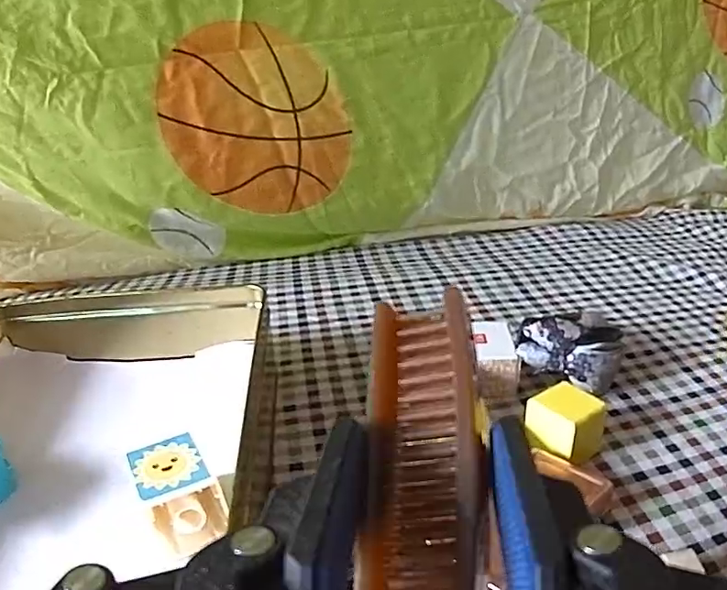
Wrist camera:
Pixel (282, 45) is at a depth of 0.400 meters.
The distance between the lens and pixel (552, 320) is 0.280 meters.
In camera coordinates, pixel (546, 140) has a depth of 0.492 meters.
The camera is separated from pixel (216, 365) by 0.325 meters.
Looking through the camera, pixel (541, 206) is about 0.525 meters away.
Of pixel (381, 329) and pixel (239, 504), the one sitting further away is pixel (239, 504).
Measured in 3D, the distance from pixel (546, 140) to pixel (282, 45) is 0.257 meters.
